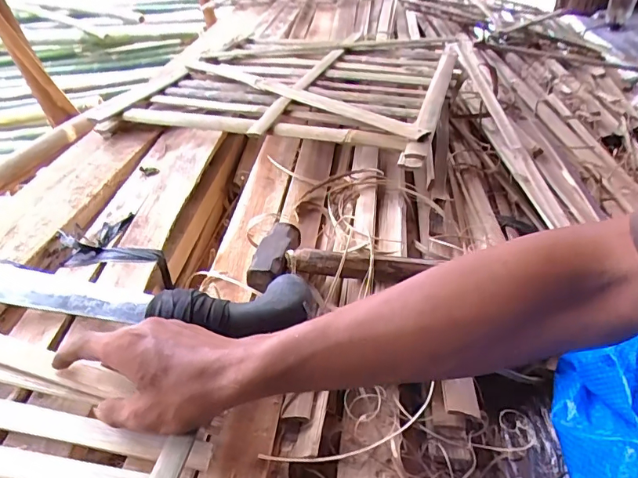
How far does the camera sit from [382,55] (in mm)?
865

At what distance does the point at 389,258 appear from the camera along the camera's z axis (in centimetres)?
45.8

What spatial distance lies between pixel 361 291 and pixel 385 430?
0.130m

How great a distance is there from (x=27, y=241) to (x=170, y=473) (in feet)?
1.097

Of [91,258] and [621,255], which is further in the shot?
[91,258]

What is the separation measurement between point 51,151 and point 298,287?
0.565m

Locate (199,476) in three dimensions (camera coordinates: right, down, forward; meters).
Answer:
(-0.085, 0.169, 0.332)

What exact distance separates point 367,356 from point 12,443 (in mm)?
258

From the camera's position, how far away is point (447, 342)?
0.279 meters

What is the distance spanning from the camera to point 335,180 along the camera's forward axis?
606 mm

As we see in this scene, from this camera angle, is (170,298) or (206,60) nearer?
(170,298)

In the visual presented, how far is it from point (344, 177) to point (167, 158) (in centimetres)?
24.8

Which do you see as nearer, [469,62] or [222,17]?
[469,62]

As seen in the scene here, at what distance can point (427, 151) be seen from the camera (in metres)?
0.576

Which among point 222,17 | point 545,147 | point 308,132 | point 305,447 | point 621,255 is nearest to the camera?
point 621,255

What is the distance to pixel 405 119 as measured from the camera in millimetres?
655

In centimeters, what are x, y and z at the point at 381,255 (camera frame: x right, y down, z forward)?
(6.2, 1.7, 46.8)

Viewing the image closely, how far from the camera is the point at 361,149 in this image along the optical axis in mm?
630

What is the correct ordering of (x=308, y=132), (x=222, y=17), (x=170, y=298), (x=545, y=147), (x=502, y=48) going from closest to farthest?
(x=170, y=298), (x=308, y=132), (x=545, y=147), (x=502, y=48), (x=222, y=17)

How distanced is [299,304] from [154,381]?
139 mm

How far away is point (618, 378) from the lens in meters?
0.381

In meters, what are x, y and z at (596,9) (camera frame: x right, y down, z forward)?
(0.816, -0.676, 1.376)

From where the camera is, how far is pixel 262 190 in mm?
592
